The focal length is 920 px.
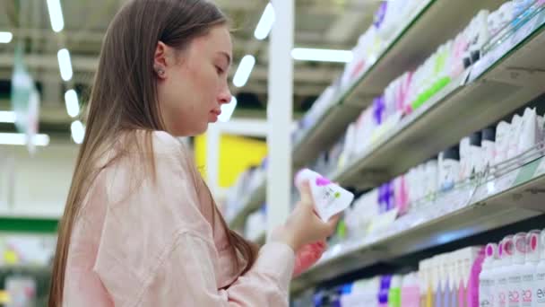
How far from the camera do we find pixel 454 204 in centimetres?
276

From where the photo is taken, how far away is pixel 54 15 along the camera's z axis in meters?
10.8

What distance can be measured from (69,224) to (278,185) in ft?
11.6

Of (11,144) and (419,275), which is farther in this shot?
(11,144)

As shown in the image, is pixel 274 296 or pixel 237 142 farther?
pixel 237 142

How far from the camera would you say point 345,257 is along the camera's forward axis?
15.6 ft

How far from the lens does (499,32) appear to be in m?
2.54

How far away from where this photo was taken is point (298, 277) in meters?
6.26

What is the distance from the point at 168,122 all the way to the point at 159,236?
12.4 inches

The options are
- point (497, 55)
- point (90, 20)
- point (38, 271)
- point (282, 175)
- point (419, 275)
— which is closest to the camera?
point (497, 55)

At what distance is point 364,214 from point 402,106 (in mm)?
709

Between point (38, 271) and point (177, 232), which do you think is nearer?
point (177, 232)

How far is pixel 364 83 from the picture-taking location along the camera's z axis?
4383 millimetres

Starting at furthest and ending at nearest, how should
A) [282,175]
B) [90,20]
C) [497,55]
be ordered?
[90,20], [282,175], [497,55]

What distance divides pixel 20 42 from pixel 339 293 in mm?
10845

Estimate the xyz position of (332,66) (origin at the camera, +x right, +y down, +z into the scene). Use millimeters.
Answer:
(1009, -1465, 15602)

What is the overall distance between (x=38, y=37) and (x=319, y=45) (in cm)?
433

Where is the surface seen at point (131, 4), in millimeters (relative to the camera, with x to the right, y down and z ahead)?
(-278, -294, 1815)

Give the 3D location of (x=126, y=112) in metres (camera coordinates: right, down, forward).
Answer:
(-0.27, -0.08, 1.72)

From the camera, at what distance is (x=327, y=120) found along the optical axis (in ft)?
17.1

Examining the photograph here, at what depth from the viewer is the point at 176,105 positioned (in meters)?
1.75

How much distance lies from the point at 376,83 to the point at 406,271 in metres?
0.90

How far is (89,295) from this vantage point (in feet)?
5.24
